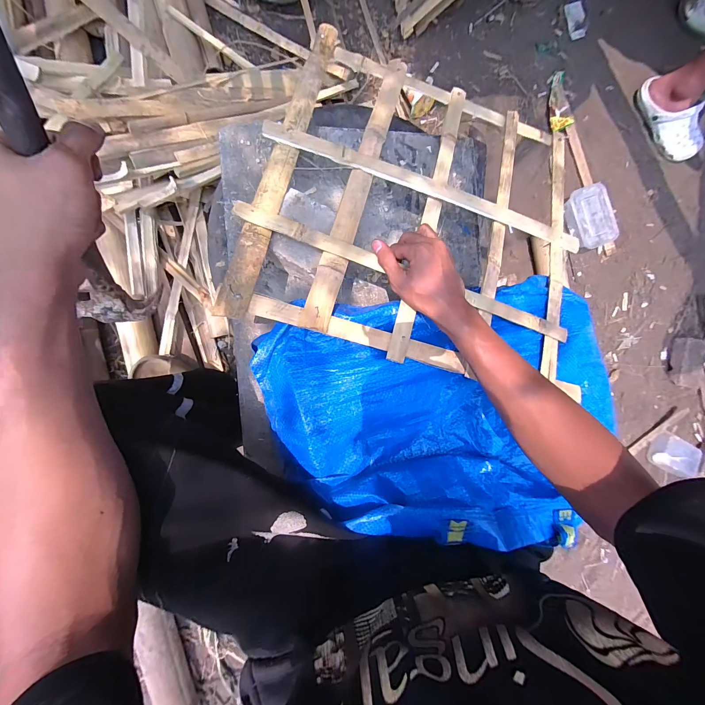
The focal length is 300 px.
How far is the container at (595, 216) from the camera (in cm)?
88.4
